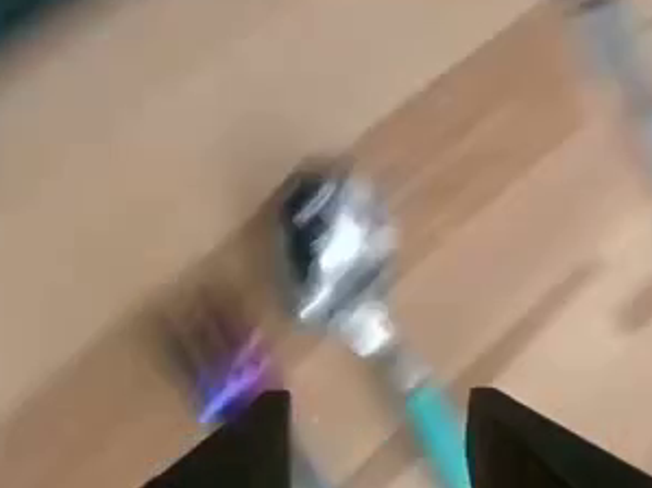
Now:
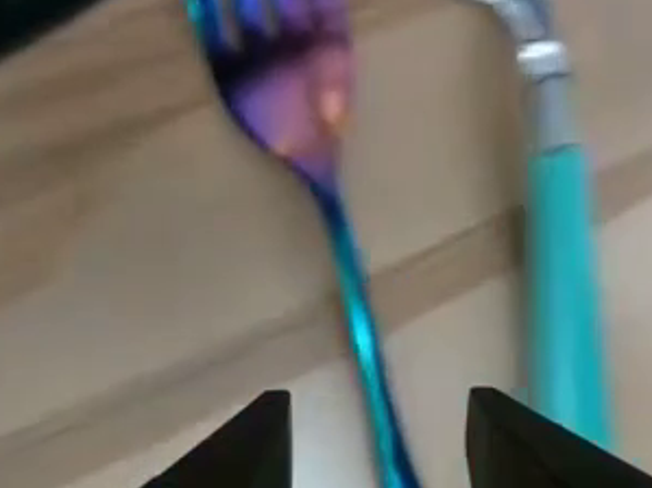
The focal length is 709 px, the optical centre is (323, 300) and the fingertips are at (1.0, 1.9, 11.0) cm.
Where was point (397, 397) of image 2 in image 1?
out of view
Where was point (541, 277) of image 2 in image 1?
[435, 461]
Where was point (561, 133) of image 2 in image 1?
[411, 379]
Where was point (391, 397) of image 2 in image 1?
out of view
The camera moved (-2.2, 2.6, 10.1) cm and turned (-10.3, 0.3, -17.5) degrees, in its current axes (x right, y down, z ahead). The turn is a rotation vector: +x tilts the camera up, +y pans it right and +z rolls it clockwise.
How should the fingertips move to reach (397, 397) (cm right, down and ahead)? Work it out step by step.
In image 1: out of view, so can't triangulate
Estimated depth ≈ 17.0 cm
Right of the camera = (x − centre x) × depth ÷ focal length = (397 − 323) × 17.0 ÷ 709 = 1.8 cm
Down from the camera = (y − centre y) × depth ÷ focal length = (397 − 300) × 17.0 ÷ 709 = 2.3 cm
Offset = (right, down, depth) − fingertips = (1.8, 2.3, 17.0) − (1.0, 1.9, 11.0) = (0.8, 0.4, 6.0) cm
If I closed now, would that point be between the fingertips? no
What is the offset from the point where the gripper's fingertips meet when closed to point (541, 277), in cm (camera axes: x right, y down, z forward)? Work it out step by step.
In image 1: (435, 461)
Lens distortion: small
Without the rotation = (435, 461) rotated by (10.3, -0.3, 17.5) degrees = (395, 357)
Parallax in x = 395 − 541 = -146 px
Pixels from centre = 395 − 323 = 72 px
Depth = (focal length × move right − pixels from centre × move ahead) ÷ parallax = (709 × (-2.2) − 72 × 10.1) ÷ (-146) = (-1559.8 − 727.2) ÷ (-146) = -2287 ÷ (-146) = 15.7 cm
Right of the camera = (x − centre x) × depth ÷ focal length = (541 − 323) × 15.7 ÷ 709 = 4.8 cm
Down from the camera = (y − centre y) × depth ÷ focal length = (277 − 300) × 15.7 ÷ 709 = -0.5 cm
Offset = (right, down, depth) − fingertips = (4.8, -0.5, 15.7) − (1.0, 1.9, 11.0) = (3.8, -2.4, 4.7) cm
If I closed now, would that point be between the fingertips? no
